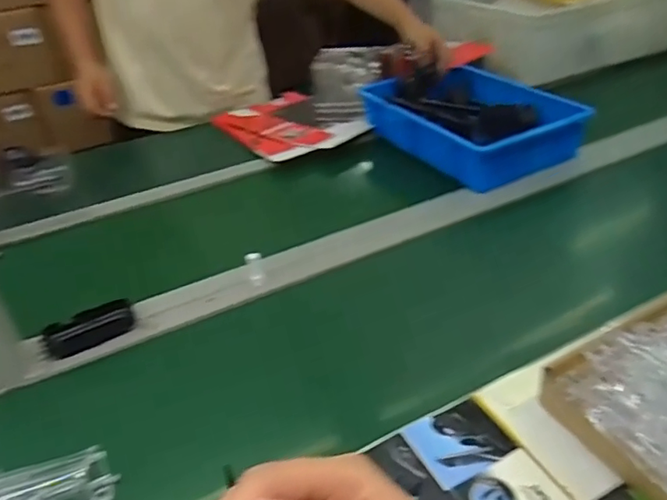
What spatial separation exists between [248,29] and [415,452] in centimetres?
119.2

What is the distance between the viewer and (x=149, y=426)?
924 millimetres

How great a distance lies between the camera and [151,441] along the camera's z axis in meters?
0.926

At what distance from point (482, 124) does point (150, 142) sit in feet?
2.695

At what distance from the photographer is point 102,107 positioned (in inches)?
54.00

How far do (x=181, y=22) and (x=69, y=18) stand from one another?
284mm

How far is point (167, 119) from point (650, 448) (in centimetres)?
128.4

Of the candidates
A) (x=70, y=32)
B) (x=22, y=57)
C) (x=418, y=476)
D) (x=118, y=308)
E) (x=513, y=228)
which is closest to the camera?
(x=418, y=476)

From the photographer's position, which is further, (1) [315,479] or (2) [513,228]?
(2) [513,228]

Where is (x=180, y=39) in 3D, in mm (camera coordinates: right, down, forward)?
(-355, -492, 1357)

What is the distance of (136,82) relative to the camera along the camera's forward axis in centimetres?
139.5

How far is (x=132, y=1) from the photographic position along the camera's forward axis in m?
1.301

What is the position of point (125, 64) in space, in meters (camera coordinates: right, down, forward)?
(-0.487, -0.437, 1.376)

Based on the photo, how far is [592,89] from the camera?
5.371ft

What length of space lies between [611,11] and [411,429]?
1.290 meters

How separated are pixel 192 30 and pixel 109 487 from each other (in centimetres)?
108.0

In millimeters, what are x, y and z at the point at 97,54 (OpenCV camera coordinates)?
(-573, -478, 1432)

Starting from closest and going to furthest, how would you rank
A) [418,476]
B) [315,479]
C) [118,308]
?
[315,479], [418,476], [118,308]

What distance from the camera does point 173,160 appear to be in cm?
148.8

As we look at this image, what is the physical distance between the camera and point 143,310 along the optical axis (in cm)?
79.4

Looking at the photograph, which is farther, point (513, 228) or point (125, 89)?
point (125, 89)

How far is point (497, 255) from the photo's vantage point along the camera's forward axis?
4.154ft

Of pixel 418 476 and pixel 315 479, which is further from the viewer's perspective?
pixel 418 476
